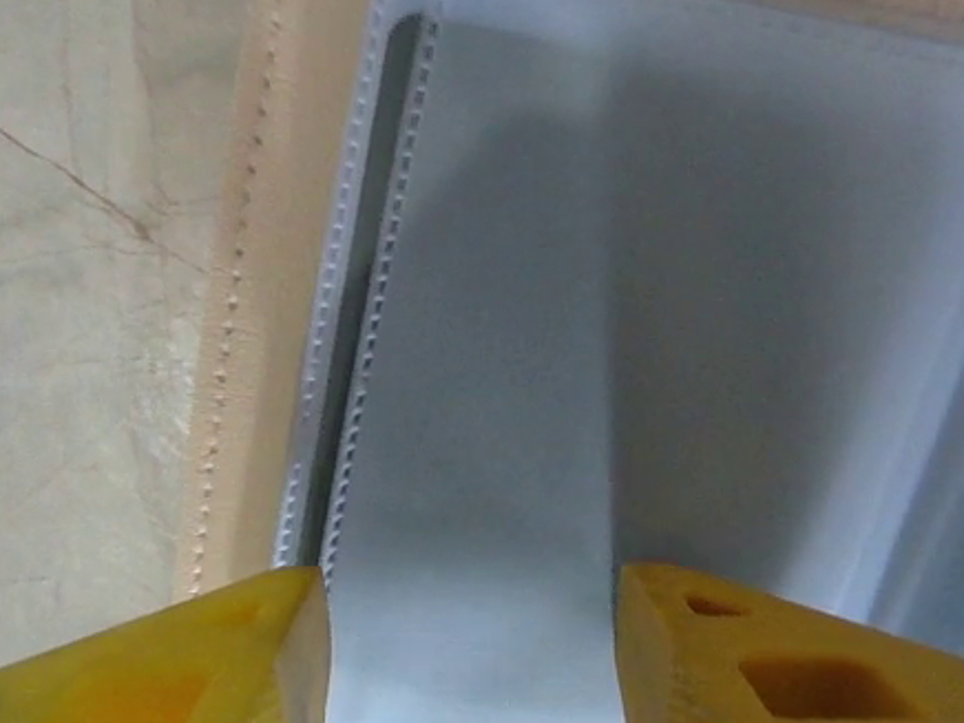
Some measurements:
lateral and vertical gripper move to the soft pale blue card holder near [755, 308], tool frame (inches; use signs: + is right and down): 1.2, -1.2
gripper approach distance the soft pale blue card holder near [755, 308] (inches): 0.5
